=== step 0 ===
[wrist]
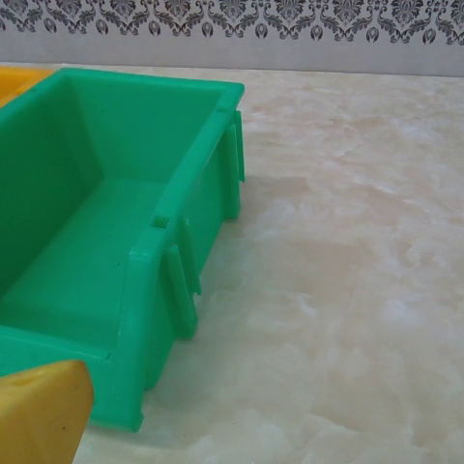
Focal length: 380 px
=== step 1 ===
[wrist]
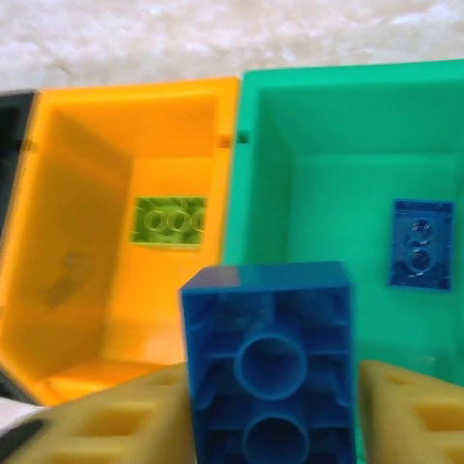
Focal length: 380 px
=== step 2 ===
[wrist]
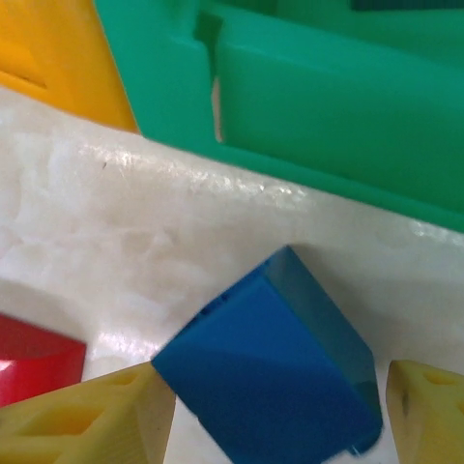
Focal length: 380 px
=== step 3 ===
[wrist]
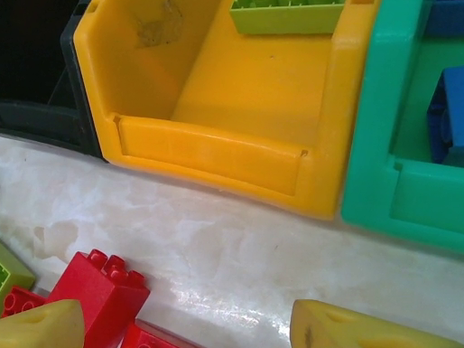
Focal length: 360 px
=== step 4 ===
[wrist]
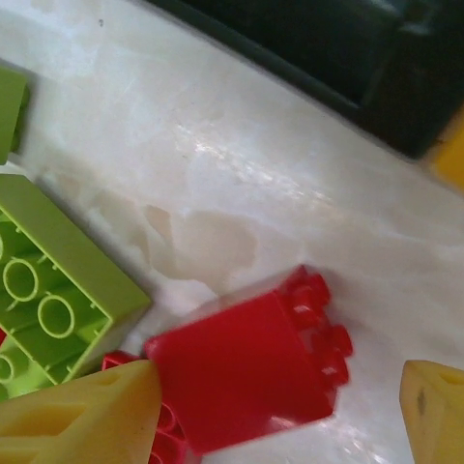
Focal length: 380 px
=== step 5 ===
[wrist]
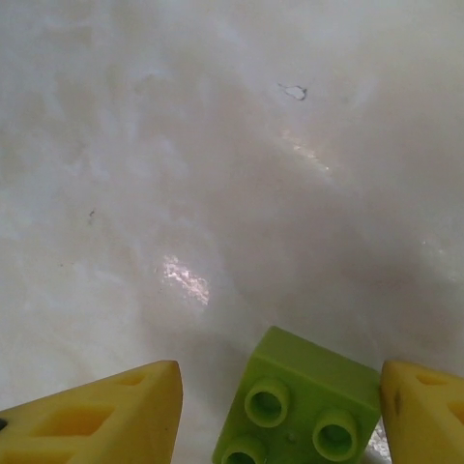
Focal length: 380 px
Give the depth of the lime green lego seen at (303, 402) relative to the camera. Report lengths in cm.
8.5 cm
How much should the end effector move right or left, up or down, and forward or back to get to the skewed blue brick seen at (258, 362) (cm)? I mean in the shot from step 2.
left 0.5 cm, then up 1.8 cm, then back 1.2 cm
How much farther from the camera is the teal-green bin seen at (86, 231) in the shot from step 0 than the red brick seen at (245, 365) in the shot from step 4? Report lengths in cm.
14.9 cm
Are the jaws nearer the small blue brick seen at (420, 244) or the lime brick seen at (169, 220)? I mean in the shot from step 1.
the small blue brick
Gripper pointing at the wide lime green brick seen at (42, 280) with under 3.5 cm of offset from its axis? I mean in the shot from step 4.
no
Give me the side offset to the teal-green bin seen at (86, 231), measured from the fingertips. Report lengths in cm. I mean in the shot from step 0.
left 12.3 cm
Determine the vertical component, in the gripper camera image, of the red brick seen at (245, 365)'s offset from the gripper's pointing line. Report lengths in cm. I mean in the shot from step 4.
up 0.3 cm
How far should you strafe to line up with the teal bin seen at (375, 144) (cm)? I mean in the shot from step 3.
right 5.9 cm
